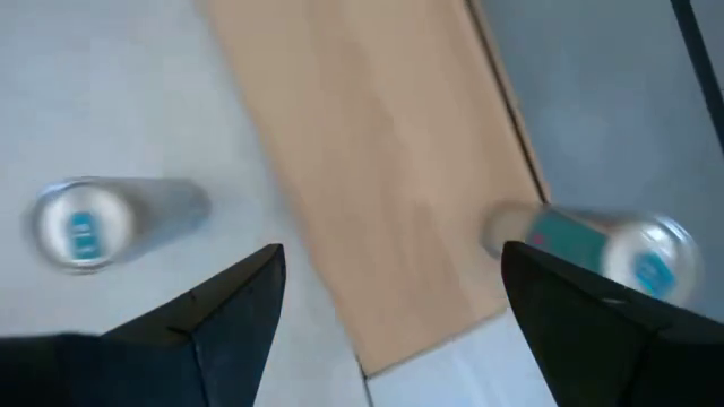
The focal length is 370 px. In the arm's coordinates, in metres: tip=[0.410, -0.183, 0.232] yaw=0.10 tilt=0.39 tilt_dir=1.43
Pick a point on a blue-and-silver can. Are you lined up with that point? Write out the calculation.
Blue-and-silver can: at (78, 222)
Where the gripper would land: (350, 231)
Gap right in the picture ≈ -0.147 m
Gap up in the picture ≈ 0.011 m
Picture right, in the arm's axes = (cos(yaw), sin(yaw)) = (cos(0.10), sin(0.10)) = (0.995, 0.100)
Picture up, in the arm's axes = (-sin(yaw), cos(yaw)) = (-0.100, 0.995)
Move = gap right * picture right + gap up * picture up = -0.147 * (0.995, 0.100) + 0.011 * (-0.100, 0.995) = (-0.147, -0.004) m
Goal = tip + move = (0.410, -0.183) + (-0.147, -0.004) = (0.263, -0.187) m
Length of the move = sqrt((-0.147)^2 + (-0.004)^2) = 0.147 m
Lined up (within 0.02 m)? 0.147 >= 0.02, so no
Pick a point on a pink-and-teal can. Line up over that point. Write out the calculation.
Pink-and-teal can: at (612, 249)
Where the gripper would land: (350, 231)
Gap right in the picture ≈ 0.125 m
Gap up in the picture ≈ -0.003 m
Picture right, in the arm's axes = (cos(yaw), sin(yaw)) = (cos(0.10), sin(0.10)) = (0.995, 0.100)
Picture up, in the arm's axes = (-sin(yaw), cos(yaw)) = (-0.100, 0.995)
Move = gap right * picture right + gap up * picture up = 0.125 * (0.995, 0.100) + (-0.003) * (-0.100, 0.995) = (0.125, 0.010) m
Goal = tip + move = (0.410, -0.183) + (0.125, 0.010) = (0.535, -0.173) m
Length of the move = sqrt(0.125^2 + 0.010^2) = 0.125 m
Lined up before the move (within 0.02 m)? 0.125 >= 0.02, so no
